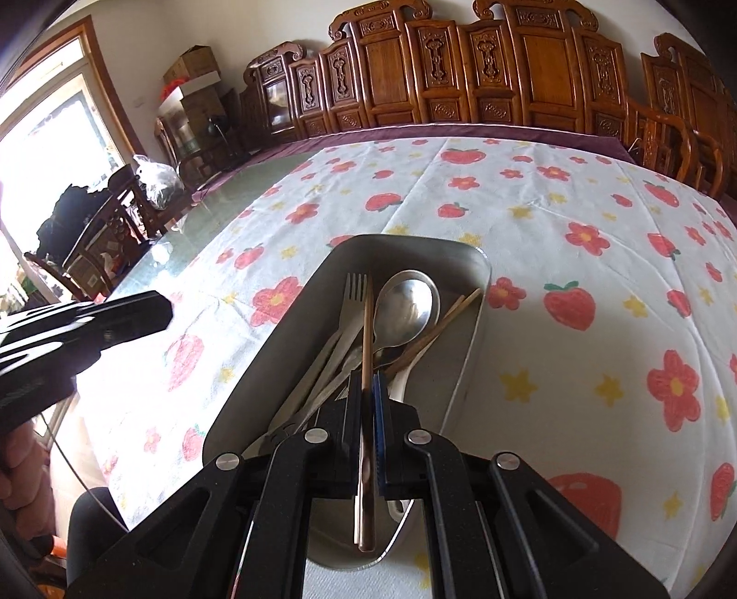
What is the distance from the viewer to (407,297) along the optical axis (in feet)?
0.66

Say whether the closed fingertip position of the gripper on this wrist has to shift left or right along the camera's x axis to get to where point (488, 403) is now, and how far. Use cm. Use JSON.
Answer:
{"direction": "right", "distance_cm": 7.7}

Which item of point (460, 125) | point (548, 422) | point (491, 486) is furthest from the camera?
point (460, 125)

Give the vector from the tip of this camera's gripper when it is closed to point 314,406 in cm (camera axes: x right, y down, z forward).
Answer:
(-3.8, 3.1, 6.0)

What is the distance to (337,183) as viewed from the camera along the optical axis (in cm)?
45.7

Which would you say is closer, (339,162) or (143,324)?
(143,324)

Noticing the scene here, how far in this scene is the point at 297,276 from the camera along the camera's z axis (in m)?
0.31

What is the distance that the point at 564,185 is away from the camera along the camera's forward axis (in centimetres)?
30.0

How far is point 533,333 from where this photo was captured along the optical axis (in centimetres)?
18.6

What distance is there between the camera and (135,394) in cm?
25.5

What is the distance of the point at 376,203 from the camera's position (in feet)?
1.21

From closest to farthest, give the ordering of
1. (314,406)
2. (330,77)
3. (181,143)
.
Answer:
(314,406) → (330,77) → (181,143)

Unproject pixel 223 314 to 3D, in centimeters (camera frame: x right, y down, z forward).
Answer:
(-16.6, 0.5, 30.0)

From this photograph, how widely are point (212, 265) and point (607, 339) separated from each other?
1.623ft

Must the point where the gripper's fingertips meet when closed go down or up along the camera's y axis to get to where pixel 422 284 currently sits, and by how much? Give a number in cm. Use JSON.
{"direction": "up", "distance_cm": 5.5}

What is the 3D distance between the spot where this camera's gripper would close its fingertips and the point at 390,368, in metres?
0.05

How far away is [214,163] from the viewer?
1.38m

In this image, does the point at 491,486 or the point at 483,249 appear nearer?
the point at 491,486

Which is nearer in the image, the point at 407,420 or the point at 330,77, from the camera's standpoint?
the point at 407,420

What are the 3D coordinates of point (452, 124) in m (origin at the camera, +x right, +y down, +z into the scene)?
(0.340, -0.741, 0.917)

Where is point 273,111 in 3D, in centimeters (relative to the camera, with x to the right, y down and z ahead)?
(-56.1, -120.1, 133.1)

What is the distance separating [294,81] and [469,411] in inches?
67.44

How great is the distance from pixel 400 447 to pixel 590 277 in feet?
0.79

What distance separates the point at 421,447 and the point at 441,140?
0.59m

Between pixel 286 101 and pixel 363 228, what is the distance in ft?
4.93

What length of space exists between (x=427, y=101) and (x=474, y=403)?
125.0 centimetres

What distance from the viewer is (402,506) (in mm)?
135
